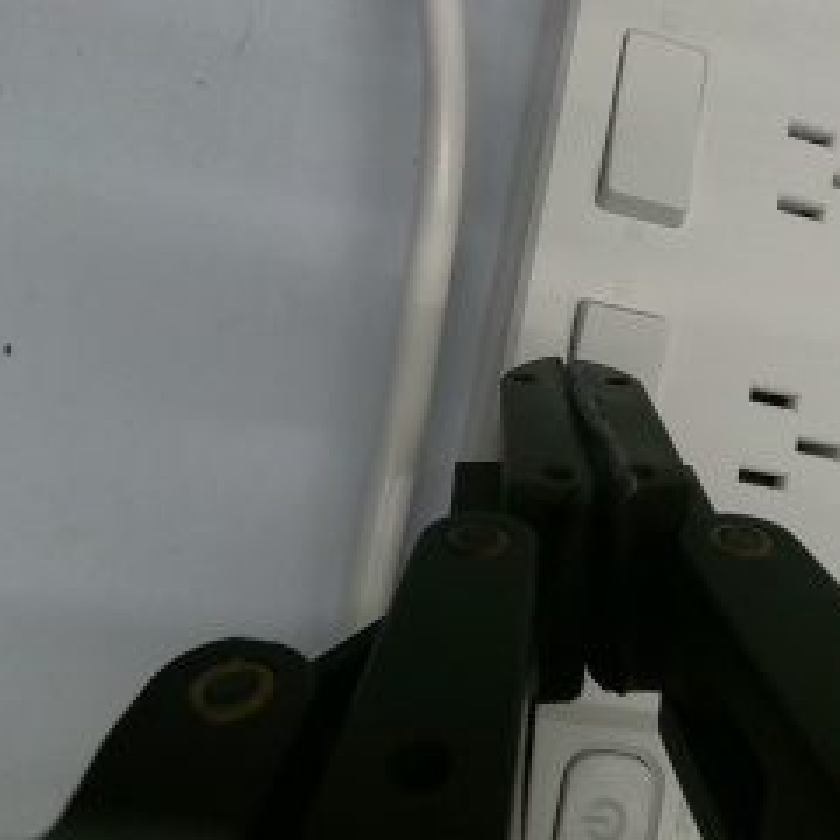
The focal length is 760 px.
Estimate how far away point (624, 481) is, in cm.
7.6
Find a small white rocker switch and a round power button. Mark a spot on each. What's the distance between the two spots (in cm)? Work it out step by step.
Small white rocker switch: at (617, 344), depth ≈ 11.3 cm
Round power button: at (593, 806), depth ≈ 10.6 cm
Offset across the image ≈ 6.5 cm
Depth offset = 11.3 - 10.6 = 0.7 cm
Total distance = sqrt(offset across the image^2 + depth offset^2) = sqrt(6.5^2 + 0.7^2) = 6.5 cm
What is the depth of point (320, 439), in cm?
12.7
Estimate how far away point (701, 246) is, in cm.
11.7
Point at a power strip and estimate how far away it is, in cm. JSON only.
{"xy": [799, 316], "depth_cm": 11.9}
